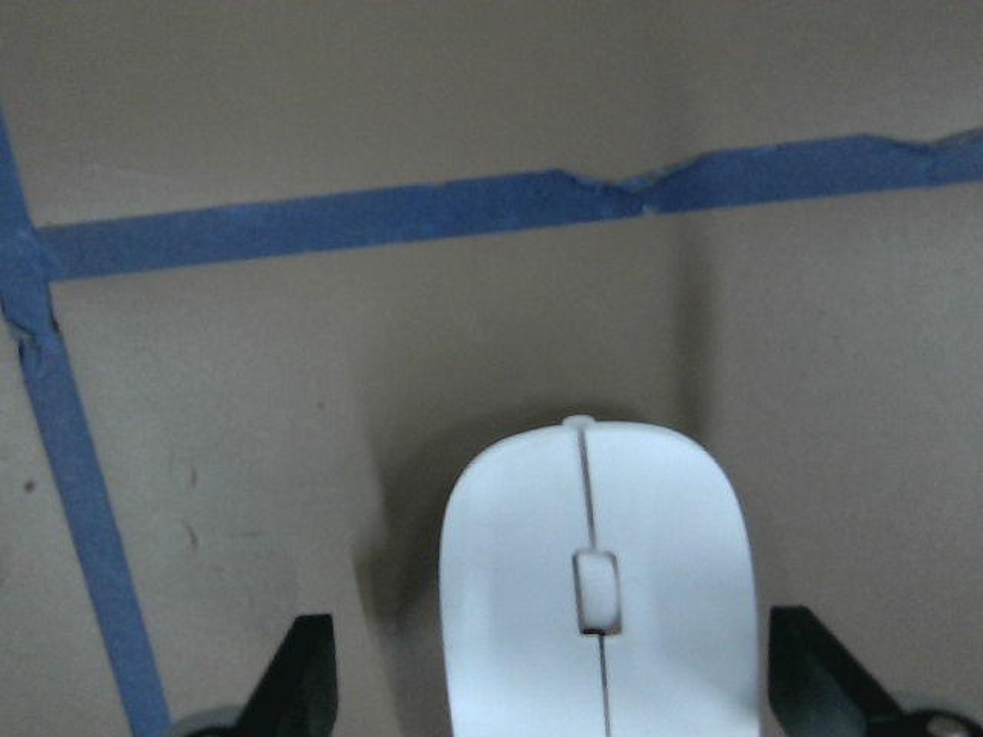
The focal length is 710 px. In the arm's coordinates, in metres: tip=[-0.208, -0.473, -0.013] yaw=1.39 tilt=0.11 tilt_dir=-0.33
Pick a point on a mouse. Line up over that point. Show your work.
Mouse: pixel (599, 607)
Spot straight below the gripper: (547, 625)
Gap right in the image ≈ 0.008 m
Gap up in the image ≈ 0.022 m
Image right, in the arm's axes = (cos(yaw), sin(yaw)) = (cos(1.39), sin(1.39)) = (0.180, 0.984)
Image up, in the arm's axes = (-sin(yaw), cos(yaw)) = (-0.984, 0.180)
Move = gap right * image right + gap up * image up = 0.008 * (0.180, 0.984) + 0.022 * (-0.984, 0.180) = (-0.020, 0.012) m
Goal = tip + move = (-0.208, -0.473) + (-0.020, 0.012) = (-0.228, -0.461) m
Distance to move = sqrt((-0.020)^2 + 0.012^2) = 0.023 m
Already lined up (within 0.02 m)? 0.023 >= 0.02, so no
